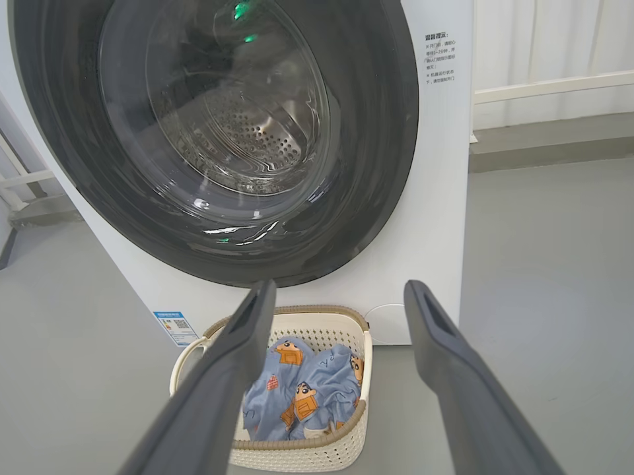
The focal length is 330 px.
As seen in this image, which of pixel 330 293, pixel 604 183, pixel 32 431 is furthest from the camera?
pixel 604 183

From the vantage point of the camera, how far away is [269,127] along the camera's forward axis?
434 millimetres

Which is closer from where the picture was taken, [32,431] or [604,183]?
[32,431]

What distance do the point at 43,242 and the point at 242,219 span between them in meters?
1.381

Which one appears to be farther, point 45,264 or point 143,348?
point 45,264

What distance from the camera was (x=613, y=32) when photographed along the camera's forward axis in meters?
0.894

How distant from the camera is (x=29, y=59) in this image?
352 mm

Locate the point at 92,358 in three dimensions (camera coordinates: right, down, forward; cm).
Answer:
(-49.4, 26.8, 73.0)

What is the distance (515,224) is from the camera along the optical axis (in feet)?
2.638

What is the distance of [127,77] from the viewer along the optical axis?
1.309 feet

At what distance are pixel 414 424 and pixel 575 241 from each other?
0.563m

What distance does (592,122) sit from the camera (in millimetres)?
1066

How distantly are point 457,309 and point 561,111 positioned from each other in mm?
1066

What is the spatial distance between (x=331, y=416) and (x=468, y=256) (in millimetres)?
495

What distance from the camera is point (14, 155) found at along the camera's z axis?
143.1cm

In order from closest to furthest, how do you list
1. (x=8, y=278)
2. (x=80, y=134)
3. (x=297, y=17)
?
(x=297, y=17)
(x=80, y=134)
(x=8, y=278)

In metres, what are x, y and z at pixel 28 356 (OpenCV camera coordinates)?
(-0.690, 0.285, 0.782)

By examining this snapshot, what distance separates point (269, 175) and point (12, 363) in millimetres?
815

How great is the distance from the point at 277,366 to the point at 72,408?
1.490 ft

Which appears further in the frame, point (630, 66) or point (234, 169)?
point (630, 66)

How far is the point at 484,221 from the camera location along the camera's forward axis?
84.2cm

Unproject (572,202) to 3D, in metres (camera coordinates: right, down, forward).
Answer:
(0.677, -0.092, 0.827)

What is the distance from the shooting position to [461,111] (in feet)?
1.094
